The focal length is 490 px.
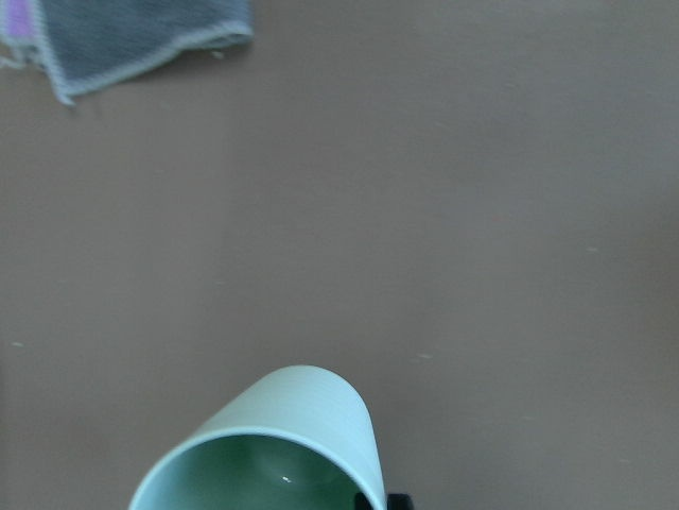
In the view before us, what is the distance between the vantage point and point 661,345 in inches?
8.69

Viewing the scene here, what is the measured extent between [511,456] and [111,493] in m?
0.217

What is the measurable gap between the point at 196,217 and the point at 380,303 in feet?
0.336

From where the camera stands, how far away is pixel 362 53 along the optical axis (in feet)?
0.749

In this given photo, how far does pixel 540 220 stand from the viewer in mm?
224

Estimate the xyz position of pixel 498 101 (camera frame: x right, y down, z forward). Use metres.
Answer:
(0.071, -0.068, 0.221)

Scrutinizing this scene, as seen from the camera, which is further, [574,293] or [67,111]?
[67,111]

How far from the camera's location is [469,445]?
9.42 inches

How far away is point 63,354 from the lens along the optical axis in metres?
0.270

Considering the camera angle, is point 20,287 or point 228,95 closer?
point 228,95

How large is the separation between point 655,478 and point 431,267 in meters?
0.143

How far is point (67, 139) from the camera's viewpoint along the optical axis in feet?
0.840

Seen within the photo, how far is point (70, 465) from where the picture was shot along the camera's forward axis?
0.906 ft

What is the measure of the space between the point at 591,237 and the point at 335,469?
156mm

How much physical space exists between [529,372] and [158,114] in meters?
0.221

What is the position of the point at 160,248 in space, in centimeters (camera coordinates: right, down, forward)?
(-9.3, -0.3, 25.4)

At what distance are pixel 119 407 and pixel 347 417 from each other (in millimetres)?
146

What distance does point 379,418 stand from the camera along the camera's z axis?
9.65 inches

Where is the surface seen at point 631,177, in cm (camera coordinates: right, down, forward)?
(12.8, -3.3, 21.6)

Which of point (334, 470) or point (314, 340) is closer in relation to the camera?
point (334, 470)

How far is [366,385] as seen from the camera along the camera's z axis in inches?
9.62

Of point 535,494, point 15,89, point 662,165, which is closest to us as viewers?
point 662,165

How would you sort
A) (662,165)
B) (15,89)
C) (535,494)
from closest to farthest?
(662,165), (535,494), (15,89)
